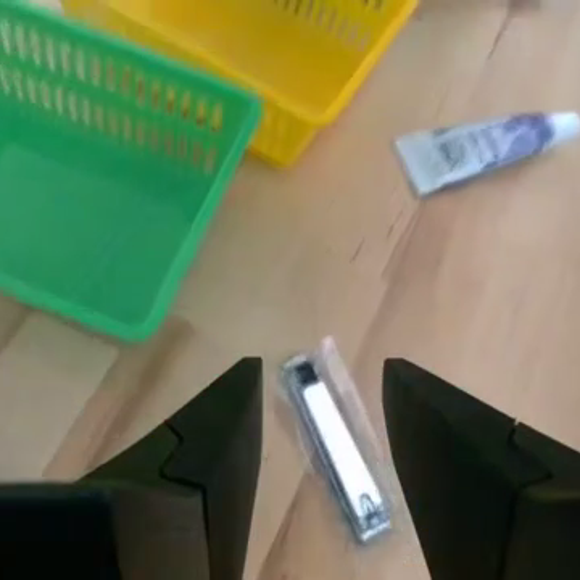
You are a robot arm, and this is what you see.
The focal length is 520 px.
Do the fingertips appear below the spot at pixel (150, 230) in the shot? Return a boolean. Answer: True.
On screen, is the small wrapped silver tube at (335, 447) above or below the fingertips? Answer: Below.
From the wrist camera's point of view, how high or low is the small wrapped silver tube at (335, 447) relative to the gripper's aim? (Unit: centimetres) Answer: Down 7.7 cm.
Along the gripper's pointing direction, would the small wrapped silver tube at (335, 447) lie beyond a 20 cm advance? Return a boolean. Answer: False
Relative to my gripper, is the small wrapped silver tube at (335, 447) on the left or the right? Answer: Right.
